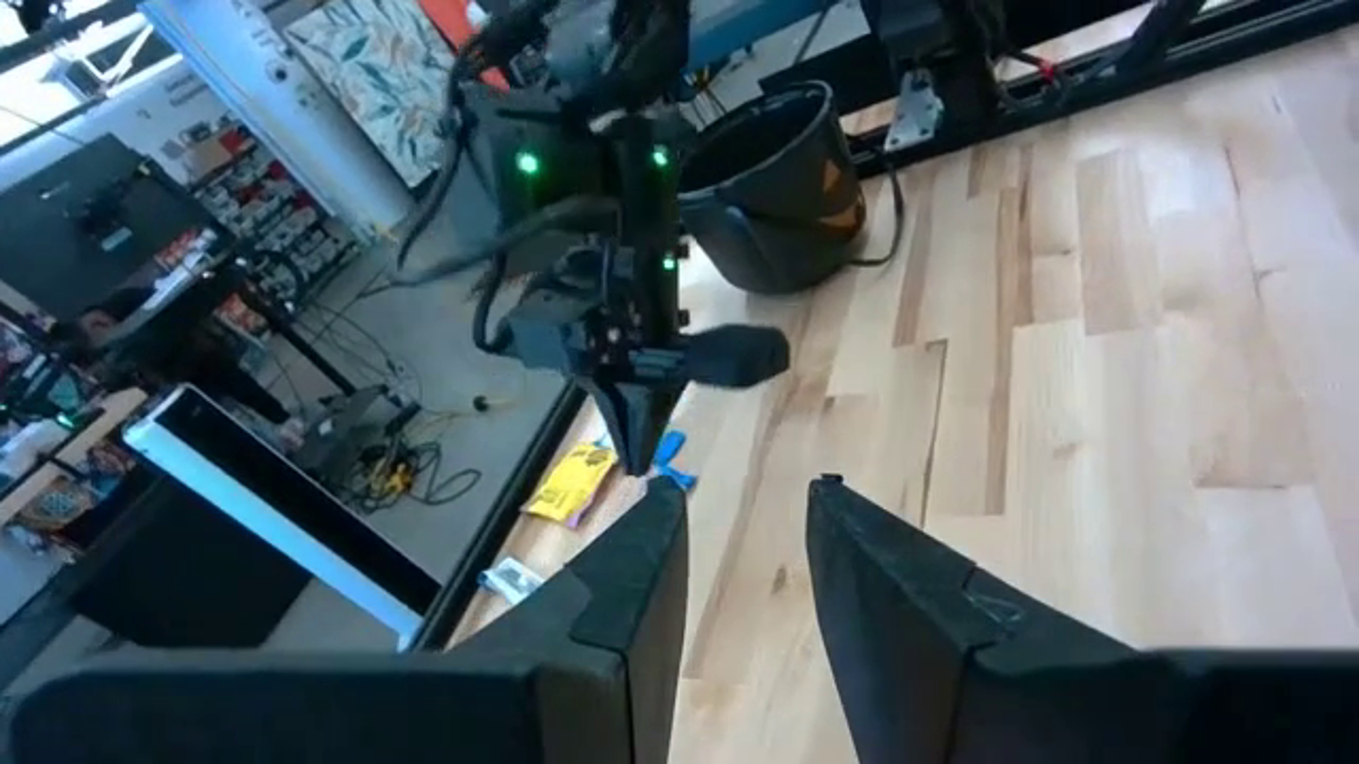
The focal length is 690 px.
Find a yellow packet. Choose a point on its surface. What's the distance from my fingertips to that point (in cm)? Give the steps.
Where the fingertips would meet: pixel (749, 508), depth ≈ 11.0 cm
Yellow packet: pixel (563, 497), depth ≈ 58.4 cm
Forward = object depth − fingertip depth = 58.4 − 11.0 = 47.4 cm
Right of the fingertips ≈ -11.3 cm
Down from the fingertips ≈ 7.3 cm
Straight-line distance = √(forward² + right² + down²) = √(47.4² + (-11.3)² + 7.3²) = 49.3 cm
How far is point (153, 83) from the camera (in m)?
4.610
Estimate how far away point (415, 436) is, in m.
2.952
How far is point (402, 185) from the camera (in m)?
5.694
